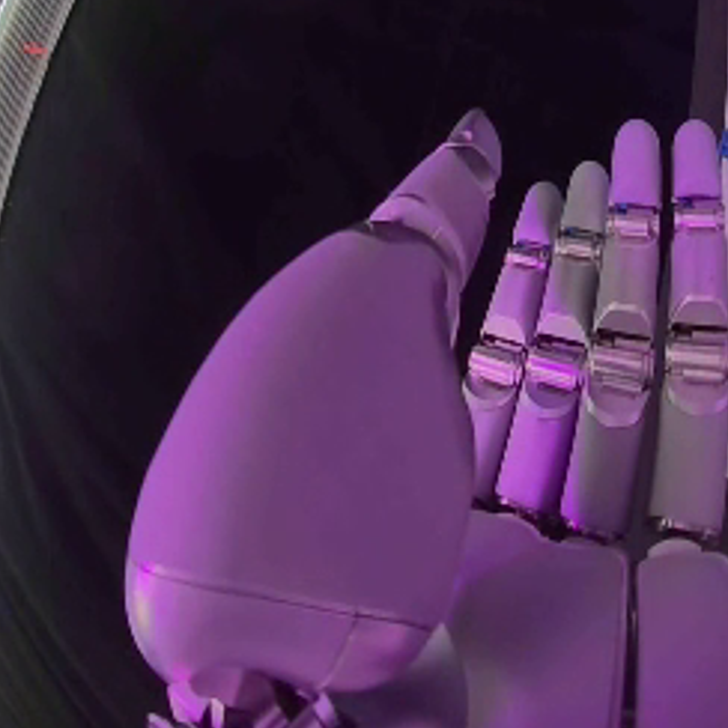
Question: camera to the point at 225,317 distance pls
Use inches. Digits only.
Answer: 26.3

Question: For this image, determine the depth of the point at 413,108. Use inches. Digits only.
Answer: 21.4

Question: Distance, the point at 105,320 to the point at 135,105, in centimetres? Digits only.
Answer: 37.7

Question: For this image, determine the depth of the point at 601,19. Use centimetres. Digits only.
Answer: 45.0

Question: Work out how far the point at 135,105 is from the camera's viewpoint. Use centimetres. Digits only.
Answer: 74.1

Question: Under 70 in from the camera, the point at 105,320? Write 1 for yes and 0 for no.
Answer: 1

